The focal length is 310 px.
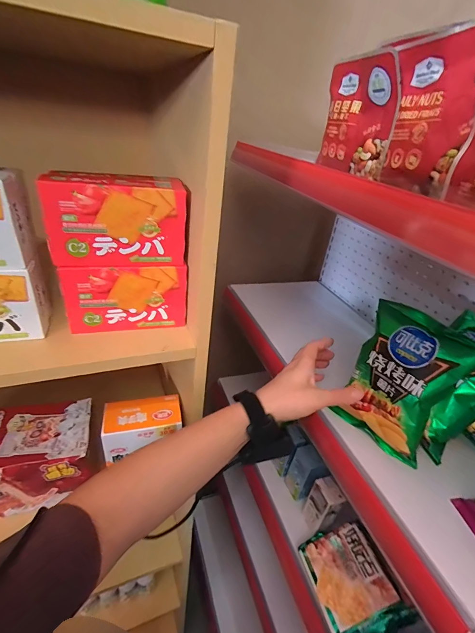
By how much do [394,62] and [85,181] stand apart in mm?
301

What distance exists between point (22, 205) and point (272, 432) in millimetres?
380

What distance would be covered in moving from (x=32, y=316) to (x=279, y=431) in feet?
1.060

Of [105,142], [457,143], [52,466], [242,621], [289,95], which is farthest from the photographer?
[242,621]

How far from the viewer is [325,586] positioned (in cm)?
52.8

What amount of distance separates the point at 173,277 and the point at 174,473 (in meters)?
0.229

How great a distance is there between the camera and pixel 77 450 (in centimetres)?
47.8

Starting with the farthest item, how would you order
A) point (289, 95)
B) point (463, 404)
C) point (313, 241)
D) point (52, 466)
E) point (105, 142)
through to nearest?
point (313, 241) → point (289, 95) → point (105, 142) → point (52, 466) → point (463, 404)

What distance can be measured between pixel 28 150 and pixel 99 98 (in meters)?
0.240

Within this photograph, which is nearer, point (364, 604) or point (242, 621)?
point (364, 604)

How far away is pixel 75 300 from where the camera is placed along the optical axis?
0.376 m

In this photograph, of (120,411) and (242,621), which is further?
(242,621)

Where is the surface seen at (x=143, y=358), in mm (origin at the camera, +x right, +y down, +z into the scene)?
(-116, 52, 387)

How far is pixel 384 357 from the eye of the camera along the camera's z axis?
405 mm

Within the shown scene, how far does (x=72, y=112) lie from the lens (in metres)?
0.500

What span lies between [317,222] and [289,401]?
2.219 ft

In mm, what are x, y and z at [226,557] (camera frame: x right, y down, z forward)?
(-41, 899, 1173)

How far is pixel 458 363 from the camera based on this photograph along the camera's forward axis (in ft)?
1.174

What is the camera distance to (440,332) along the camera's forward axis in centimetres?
38.8

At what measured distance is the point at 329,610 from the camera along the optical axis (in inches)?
19.82

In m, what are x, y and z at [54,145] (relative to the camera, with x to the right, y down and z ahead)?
(-0.286, -0.267, 0.490)

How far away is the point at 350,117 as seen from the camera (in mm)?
321
